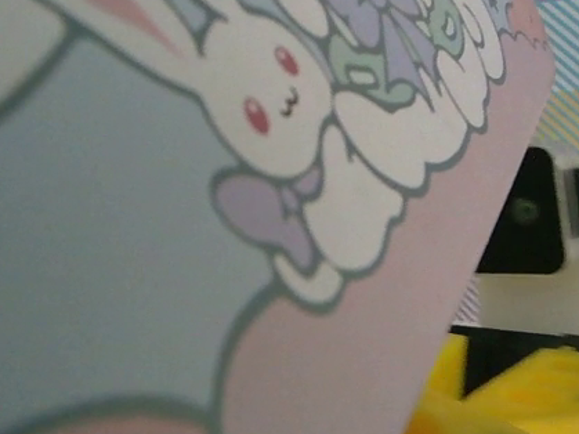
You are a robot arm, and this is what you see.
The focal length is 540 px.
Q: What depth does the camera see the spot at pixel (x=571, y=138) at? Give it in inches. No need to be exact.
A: About 22 in
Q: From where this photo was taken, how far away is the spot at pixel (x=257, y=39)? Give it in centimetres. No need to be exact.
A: About 6 cm
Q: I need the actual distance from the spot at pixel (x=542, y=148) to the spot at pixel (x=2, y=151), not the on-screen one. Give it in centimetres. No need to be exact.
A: About 16 cm
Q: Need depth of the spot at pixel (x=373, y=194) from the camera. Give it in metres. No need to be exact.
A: About 0.07 m
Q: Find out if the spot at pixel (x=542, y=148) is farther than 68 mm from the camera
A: Yes
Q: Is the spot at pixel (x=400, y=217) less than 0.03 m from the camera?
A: No
